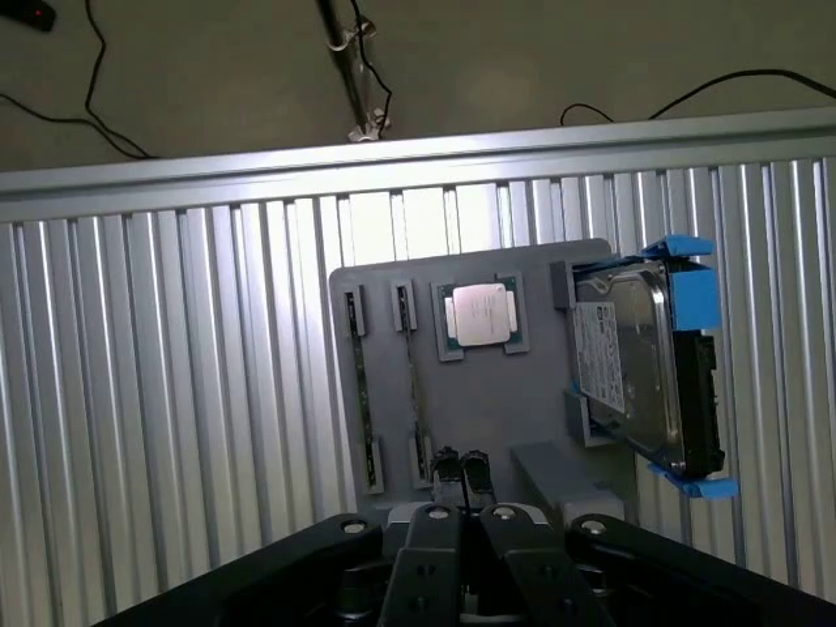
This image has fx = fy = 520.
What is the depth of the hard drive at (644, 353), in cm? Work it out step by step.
Physical span ≈ 9.8 cm
Edge pixels: (637, 262), (654, 460)
Span in pixels = sqrt((654 - 637)^2 + (460 - 262)^2) = 199 px
Distance from the camera = focal length * physical span / span in pixels = 520 * 9.8 / 199 = 25.6 cm
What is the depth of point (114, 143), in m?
1.174
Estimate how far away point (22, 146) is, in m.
1.172
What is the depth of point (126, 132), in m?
1.173
